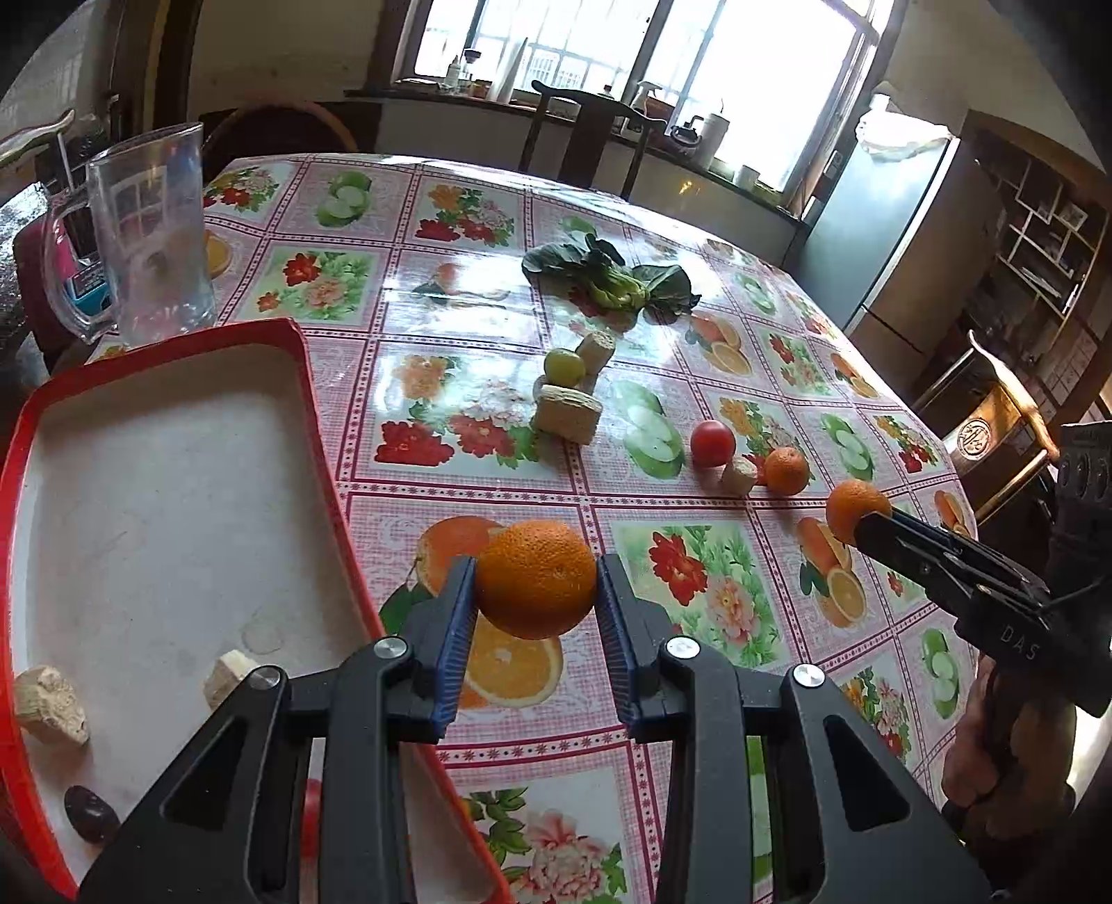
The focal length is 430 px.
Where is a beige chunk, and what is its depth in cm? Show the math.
Location: (565, 412)
Edge pixels: (537, 403), (597, 423)
Span in the image = sqrt((597 - 537)**2 + (423 - 403)**2) = 63 px
Physical span ~ 3.5 cm
Distance = focal length * physical span / span in the image = 430 * 3.5 / 63 = 23.9 cm
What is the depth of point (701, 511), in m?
0.247
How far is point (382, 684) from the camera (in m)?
0.069
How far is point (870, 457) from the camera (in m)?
0.338
